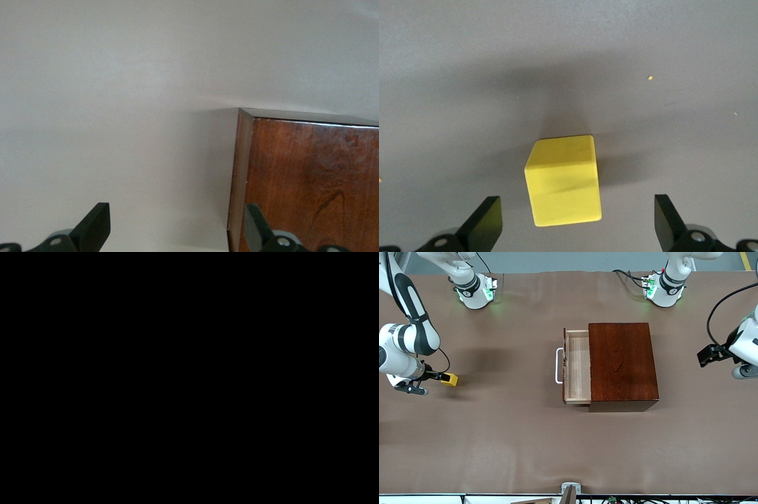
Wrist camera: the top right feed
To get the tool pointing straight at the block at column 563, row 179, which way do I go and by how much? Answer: 12 mm to the left and 4 mm up
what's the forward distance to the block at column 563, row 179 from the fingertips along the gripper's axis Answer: about 23 mm
